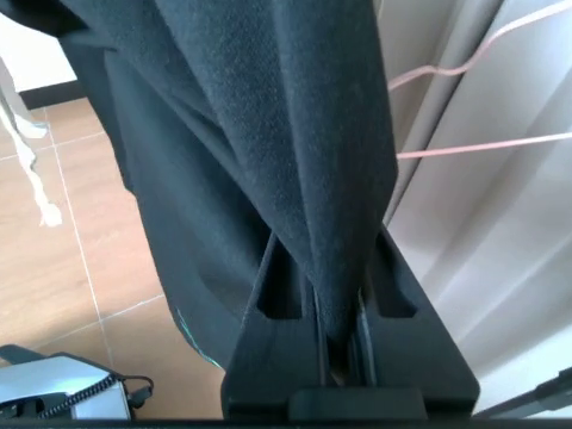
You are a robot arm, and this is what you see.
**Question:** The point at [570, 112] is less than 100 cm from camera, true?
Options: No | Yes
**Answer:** Yes

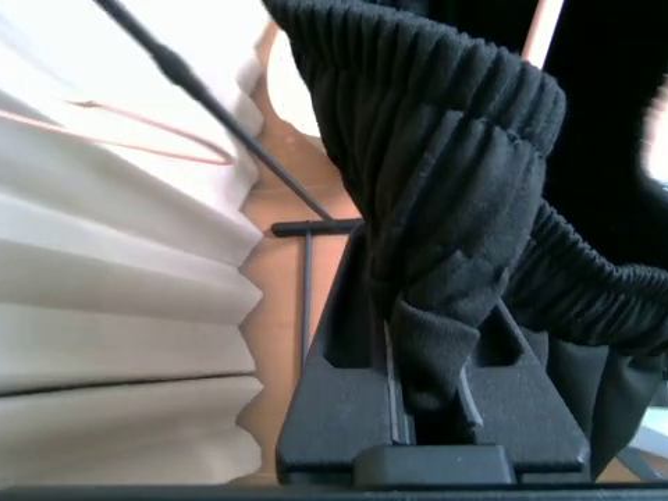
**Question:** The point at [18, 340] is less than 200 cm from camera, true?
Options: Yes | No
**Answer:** Yes

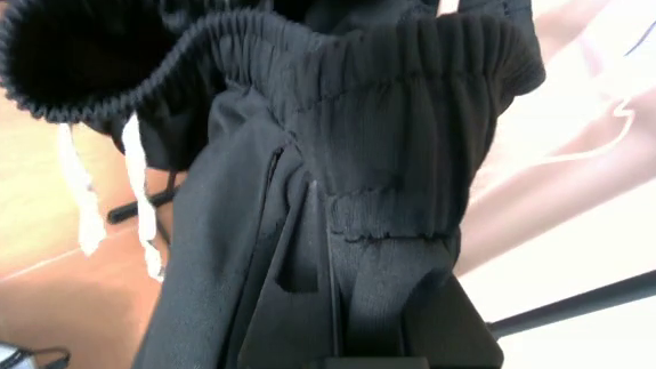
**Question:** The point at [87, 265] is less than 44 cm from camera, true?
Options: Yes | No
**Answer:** No

